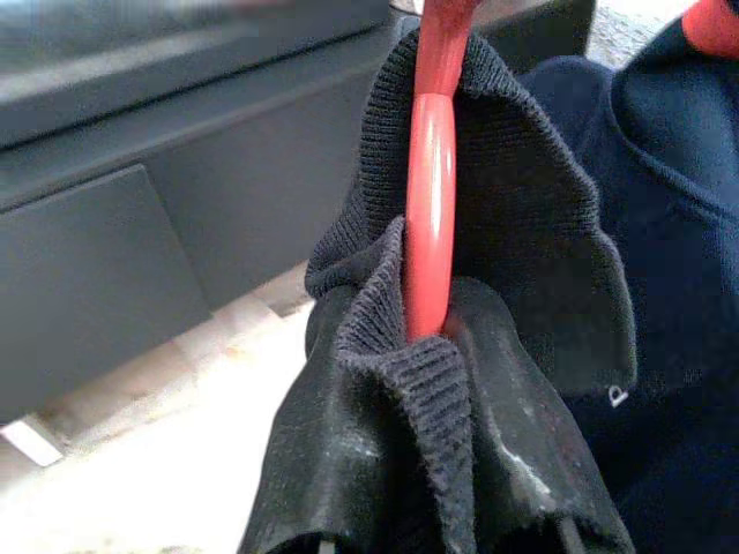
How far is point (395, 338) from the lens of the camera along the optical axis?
0.07 m

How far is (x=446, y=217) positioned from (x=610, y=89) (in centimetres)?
19.5

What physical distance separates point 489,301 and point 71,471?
1059 millimetres

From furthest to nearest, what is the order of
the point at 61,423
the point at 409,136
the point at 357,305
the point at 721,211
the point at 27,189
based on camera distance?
the point at 61,423 > the point at 27,189 > the point at 721,211 > the point at 409,136 > the point at 357,305

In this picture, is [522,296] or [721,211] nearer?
[522,296]

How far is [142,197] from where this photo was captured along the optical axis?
66.6cm

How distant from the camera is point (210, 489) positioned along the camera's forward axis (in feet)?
2.73

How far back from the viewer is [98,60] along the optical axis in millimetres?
694

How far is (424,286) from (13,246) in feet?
2.29

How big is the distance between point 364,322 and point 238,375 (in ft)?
3.29

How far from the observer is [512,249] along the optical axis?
0.10 m

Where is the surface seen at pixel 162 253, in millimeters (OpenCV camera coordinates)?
(-331, -39, 727)

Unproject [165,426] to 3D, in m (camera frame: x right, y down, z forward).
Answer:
(-0.416, 0.296, 0.929)

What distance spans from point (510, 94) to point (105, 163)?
666mm

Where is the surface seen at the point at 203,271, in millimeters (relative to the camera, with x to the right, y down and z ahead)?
(-289, -11, 792)

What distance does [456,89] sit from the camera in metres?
0.08

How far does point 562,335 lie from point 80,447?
1.06 meters

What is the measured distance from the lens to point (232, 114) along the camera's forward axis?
0.70m

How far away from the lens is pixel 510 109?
81 mm

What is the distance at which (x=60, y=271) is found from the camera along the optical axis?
2.115 ft

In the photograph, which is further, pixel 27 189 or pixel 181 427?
pixel 181 427

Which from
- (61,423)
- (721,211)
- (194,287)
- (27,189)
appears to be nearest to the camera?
(721,211)

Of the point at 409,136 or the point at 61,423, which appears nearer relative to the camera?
the point at 409,136
